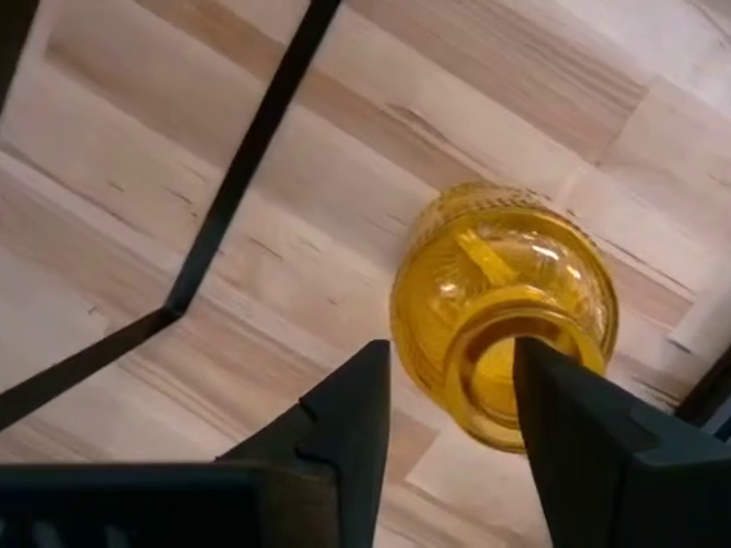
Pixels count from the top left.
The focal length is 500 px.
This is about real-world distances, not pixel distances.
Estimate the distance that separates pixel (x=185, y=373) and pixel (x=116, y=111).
About 12.8 centimetres.

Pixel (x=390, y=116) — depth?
About 21.2 centimetres.

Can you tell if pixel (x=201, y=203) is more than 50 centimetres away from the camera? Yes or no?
No.

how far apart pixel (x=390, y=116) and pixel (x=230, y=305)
About 11.6 centimetres.

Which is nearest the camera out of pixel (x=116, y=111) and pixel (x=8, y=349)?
Pixel (x=116, y=111).

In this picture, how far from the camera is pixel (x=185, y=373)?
About 25.8 centimetres.

